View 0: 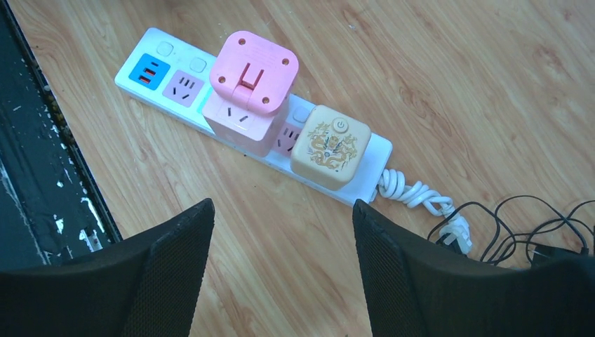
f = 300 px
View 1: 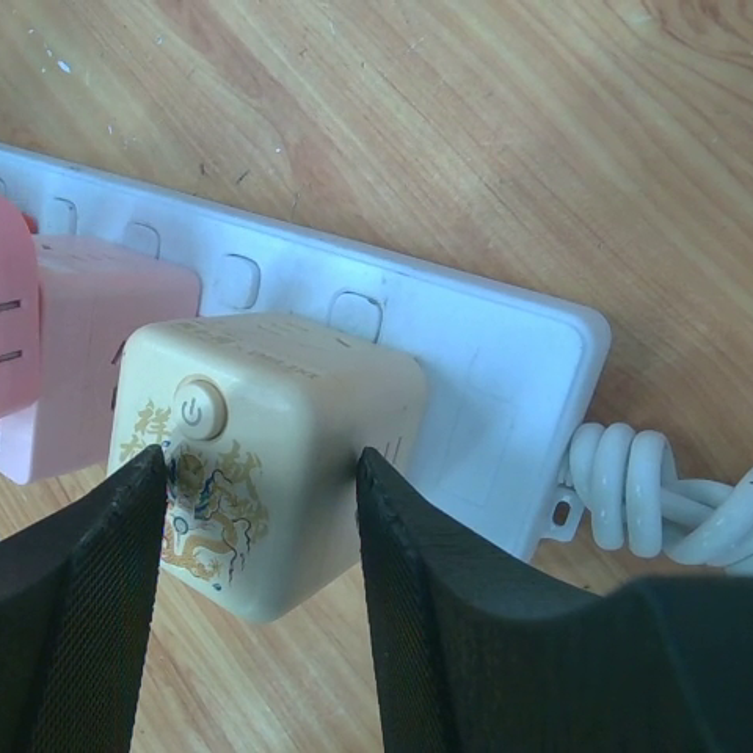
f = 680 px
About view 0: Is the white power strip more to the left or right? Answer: left
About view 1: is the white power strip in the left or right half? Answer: right
